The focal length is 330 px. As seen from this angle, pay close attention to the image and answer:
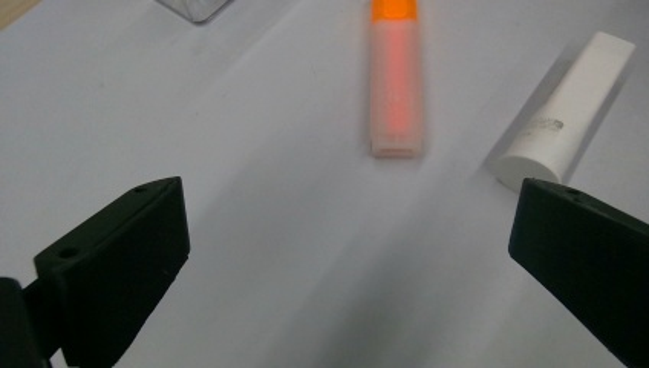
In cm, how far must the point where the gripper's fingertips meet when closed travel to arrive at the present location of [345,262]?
5.6

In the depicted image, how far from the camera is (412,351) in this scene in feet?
0.454

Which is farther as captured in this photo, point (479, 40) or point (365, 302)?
point (479, 40)

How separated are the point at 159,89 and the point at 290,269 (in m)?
0.141

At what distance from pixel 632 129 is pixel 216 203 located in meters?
0.215

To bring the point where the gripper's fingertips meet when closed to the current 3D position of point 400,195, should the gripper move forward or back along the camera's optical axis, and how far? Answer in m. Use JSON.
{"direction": "forward", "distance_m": 0.053}

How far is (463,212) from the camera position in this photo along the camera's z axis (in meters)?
0.158

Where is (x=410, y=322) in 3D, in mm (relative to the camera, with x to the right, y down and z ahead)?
(37, 60, 143)

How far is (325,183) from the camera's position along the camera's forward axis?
17.1cm

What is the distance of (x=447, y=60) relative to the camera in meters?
0.193

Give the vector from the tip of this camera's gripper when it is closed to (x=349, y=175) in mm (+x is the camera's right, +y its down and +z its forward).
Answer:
(3, -6, 60)

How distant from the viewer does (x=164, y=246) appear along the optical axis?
0.258ft

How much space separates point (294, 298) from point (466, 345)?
7.5 cm

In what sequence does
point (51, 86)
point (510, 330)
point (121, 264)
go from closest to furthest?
point (121, 264), point (510, 330), point (51, 86)

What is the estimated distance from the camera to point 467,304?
0.469 feet

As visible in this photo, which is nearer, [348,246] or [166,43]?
[348,246]

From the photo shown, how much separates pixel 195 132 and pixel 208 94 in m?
0.027

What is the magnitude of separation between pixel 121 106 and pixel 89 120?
21mm

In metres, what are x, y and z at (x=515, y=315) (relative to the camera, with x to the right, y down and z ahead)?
(0.081, 0.055, 0.139)

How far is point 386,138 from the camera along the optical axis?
161mm

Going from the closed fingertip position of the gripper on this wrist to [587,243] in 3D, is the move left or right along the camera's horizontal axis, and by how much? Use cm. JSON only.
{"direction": "right", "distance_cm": 4.8}

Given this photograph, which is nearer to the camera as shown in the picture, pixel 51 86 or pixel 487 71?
pixel 487 71

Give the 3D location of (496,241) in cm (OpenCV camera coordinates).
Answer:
(7.9, 2.6, 15.2)

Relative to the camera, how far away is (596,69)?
0.157 meters

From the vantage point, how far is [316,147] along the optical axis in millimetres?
180

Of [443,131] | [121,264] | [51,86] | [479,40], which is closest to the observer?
[121,264]

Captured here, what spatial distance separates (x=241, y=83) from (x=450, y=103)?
12.3 centimetres
